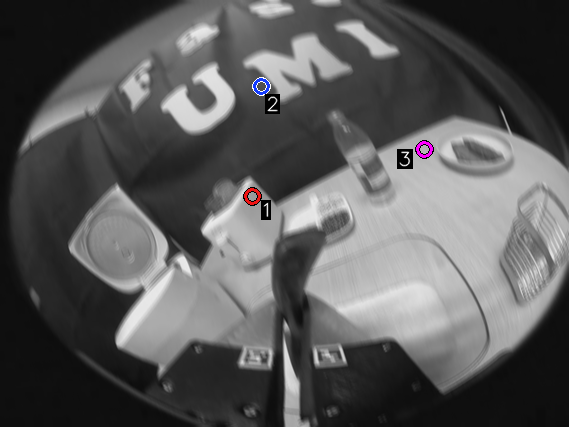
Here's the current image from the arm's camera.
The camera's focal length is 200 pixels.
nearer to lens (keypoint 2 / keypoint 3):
keypoint 3
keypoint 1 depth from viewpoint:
48.9 cm
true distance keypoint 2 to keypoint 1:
53.4 cm
